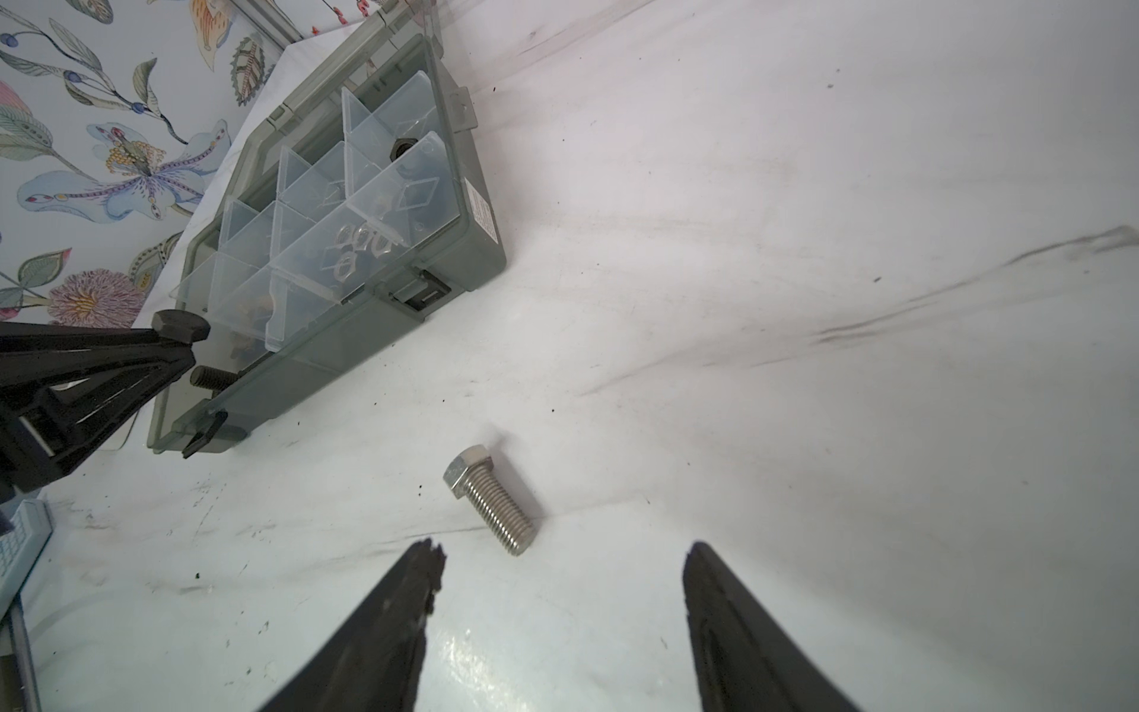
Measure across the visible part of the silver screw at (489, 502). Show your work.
Actual size ≈ 5.1 cm
Endpoints: (459, 454), (521, 553)
Size in pixels = √((521 - 459)² + (553 - 454)²) = 117 px
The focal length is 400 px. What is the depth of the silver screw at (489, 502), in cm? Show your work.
Distance = focal length × actual size / size in pixels = 400 × 5.1 / 117 = 17.4 cm
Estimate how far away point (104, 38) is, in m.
0.496
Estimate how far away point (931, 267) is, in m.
0.151
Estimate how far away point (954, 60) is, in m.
0.170
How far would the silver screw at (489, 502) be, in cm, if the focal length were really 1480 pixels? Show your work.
Distance = focal length × actual size / size in pixels = 1480 × 5.1 / 117 = 64.5 cm
